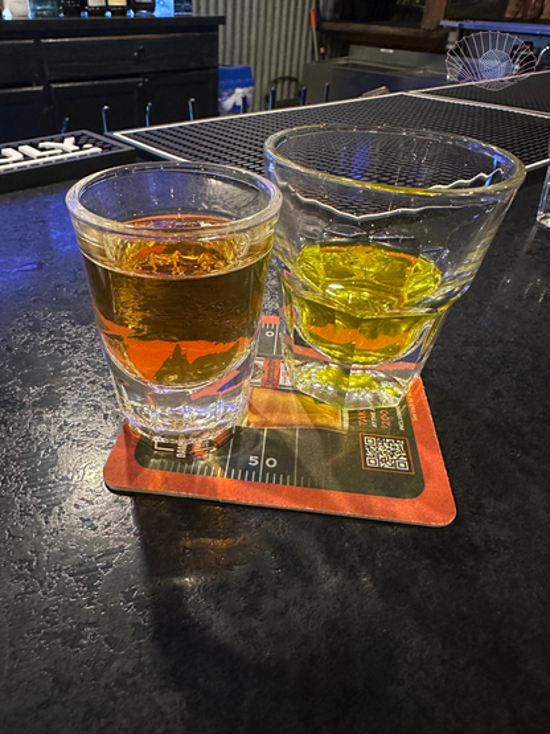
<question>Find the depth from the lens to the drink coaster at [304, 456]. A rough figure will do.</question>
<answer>21 cm.</answer>
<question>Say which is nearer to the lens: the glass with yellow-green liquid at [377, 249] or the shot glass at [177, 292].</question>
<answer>The shot glass.</answer>
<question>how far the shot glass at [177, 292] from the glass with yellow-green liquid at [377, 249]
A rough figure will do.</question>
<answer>8 cm.</answer>
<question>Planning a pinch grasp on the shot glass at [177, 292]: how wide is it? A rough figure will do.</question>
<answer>5 cm.</answer>
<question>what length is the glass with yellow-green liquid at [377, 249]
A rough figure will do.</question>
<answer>9 cm.</answer>
